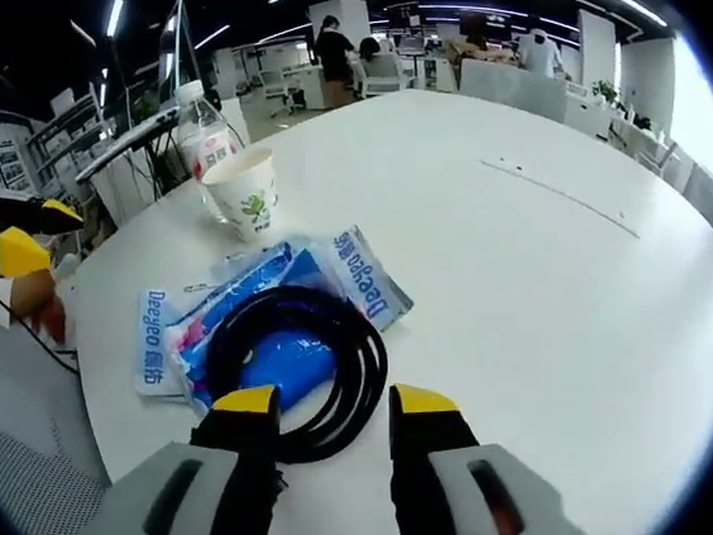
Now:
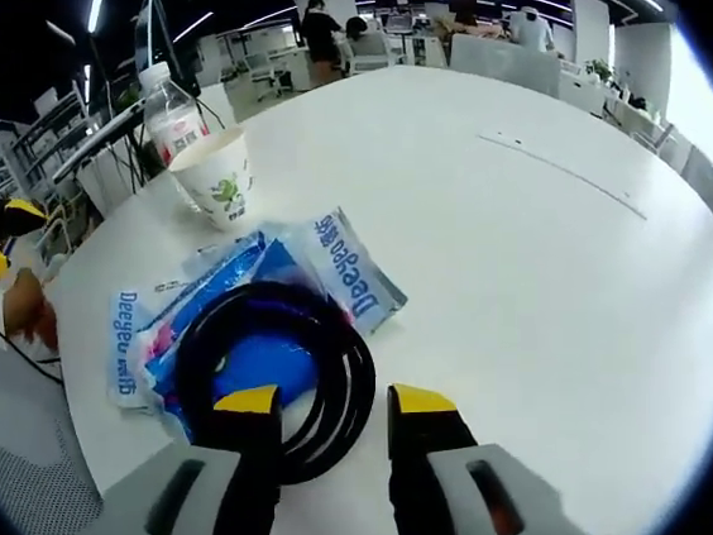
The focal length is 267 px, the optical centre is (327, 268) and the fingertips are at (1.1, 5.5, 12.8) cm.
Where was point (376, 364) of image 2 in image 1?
[388, 358]
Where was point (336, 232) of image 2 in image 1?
[353, 246]
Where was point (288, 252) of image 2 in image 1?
[315, 261]
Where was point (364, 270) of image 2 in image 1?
[377, 279]
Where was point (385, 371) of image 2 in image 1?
[393, 365]
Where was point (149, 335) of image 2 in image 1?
[179, 330]
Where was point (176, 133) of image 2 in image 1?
[207, 149]
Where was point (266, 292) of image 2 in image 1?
[292, 295]
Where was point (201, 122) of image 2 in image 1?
[230, 139]
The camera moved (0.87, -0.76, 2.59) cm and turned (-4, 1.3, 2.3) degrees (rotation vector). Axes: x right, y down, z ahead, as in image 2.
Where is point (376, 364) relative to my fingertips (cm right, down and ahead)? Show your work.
In image 1: (388, 358)
Lens distortion: small
Corrected for the turn = (388, 358) rotated by (4, -1.3, -2.3) degrees = (384, 335)
Disparity in y = 335 - 364 = -29 px
Pixels from centre = 335 - 268 = 67 px
Depth = (focal length × move down - pixels from centre × move ahead) / disparity = (267 × (-0.76) - 67 × 2.59) / (-29) = (-202.92 - 173.53) / (-29) = -376.45 / (-29) = 13.0 cm
Right of the camera ≈ 2.5 cm
Down from the camera ≈ 5.0 cm
From the fingertips = (right, down, depth) - fingertips = (2.5, 5.0, 13.0) - (1.1, 5.5, 12.8) = (1.4, -0.5, 0.2) cm
Between the fingers? yes
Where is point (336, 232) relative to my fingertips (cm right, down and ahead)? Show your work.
In image 1: (353, 246)
Lens distortion: small
Corrected for the turn = (353, 246) rotated by (4, -1.3, -2.3) degrees = (346, 226)
Disparity in x = 346 - 336 = 10 px
Pixels from centre = 346 - 327 = 19 px
Depth = (focal length × move right - pixels from centre × move ahead) / disparity = (267 × 0.87 - 19 × 2.59) / 10 = (232.29 - 49.21) / 10 = 183.08 / 10 = 18.3 cm
Right of the camera = (x - centre x) × depth / focal length = (336 - 327) × 18.3 / 267 = 0.6 cm
Down from the camera = (y - centre y) × depth / focal length = (232 - 268) × 18.3 / 267 = -2.5 cm
From the fingertips = (right, down, depth) - fingertips = (0.6, -2.5, 18.3) - (1.1, 5.5, 12.8) = (-0.5, -8.0, 5.5) cm
Between the fingers? no
